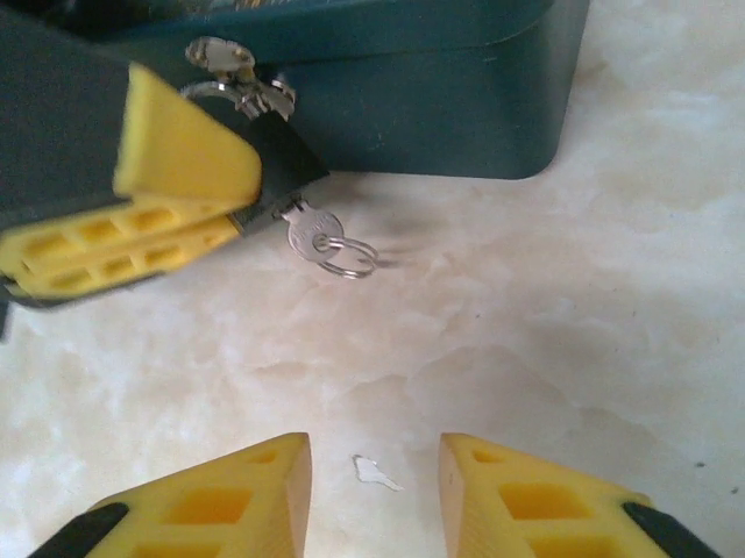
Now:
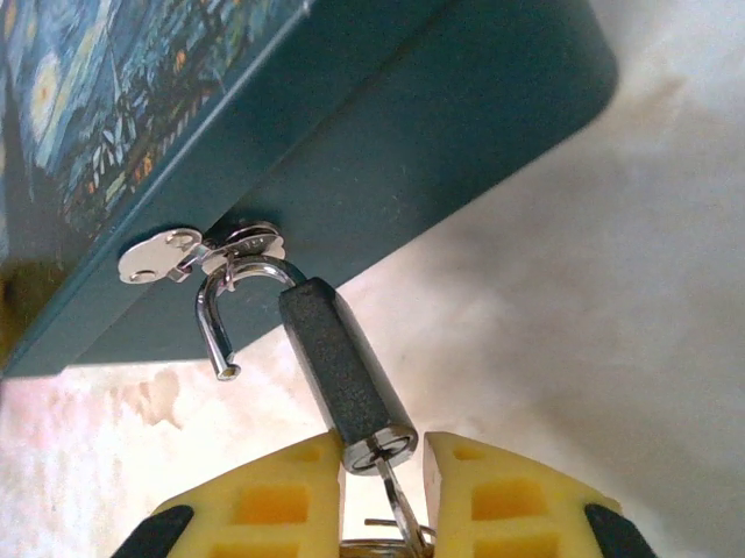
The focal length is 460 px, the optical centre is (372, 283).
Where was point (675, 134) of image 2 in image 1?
[602, 90]
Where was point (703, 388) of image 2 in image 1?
[604, 225]
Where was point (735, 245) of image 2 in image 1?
[628, 149]
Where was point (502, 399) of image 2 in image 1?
[471, 239]
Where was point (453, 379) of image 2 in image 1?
[434, 229]
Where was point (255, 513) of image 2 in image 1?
on the gripper
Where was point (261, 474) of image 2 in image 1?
on the gripper
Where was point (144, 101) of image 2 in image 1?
out of view
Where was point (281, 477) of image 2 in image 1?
on the gripper
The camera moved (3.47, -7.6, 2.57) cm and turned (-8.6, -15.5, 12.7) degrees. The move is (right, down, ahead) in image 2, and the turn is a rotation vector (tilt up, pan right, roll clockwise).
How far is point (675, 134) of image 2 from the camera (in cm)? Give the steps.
Same point in image 1: (602, 90)
Lens distortion: small
Corrected for the turn = (602, 90) rotated by (8.6, 15.5, -12.7) degrees = (744, -126)
Disparity in y = -126 - 134 = -260 px
Pixels from centre = -126 - 283 = -409 px
Depth = (focal length × move down - pixels from centre × move ahead) / disparity = (460 × (-7.6) - (-409) × 2.57) / (-260) = (-3496 - (-1051.13)) / (-260) = -2444.87 / (-260) = 9.4 cm
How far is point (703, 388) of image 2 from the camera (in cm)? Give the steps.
Same point in image 1: (604, 225)
Lens distortion: small
Corrected for the turn = (604, 225) rotated by (8.6, 15.5, -12.7) degrees = (771, 54)
Disparity in y = 54 - 388 = -334 px
Pixels from centre = 54 - 283 = -229 px
Depth = (focal length × move down - pixels from centre × move ahead) / disparity = (460 × (-7.6) - (-229) × 2.57) / (-334) = (-3496 - (-588.53)) / (-334) = -2907.47 / (-334) = 8.7 cm
